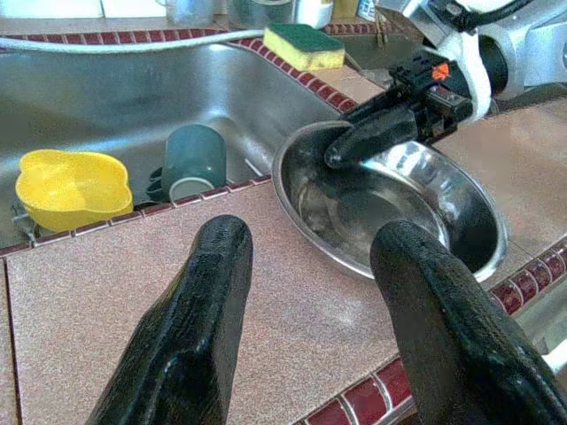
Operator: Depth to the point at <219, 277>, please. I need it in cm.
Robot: 7.3 centimetres
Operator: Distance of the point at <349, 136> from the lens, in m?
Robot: 0.250 metres
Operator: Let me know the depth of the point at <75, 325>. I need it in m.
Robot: 0.164 metres
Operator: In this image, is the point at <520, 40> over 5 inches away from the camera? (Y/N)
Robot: Y
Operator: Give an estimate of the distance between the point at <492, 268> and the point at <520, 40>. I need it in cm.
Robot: 15.7 centimetres
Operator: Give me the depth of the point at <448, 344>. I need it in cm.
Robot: 6.3 centimetres
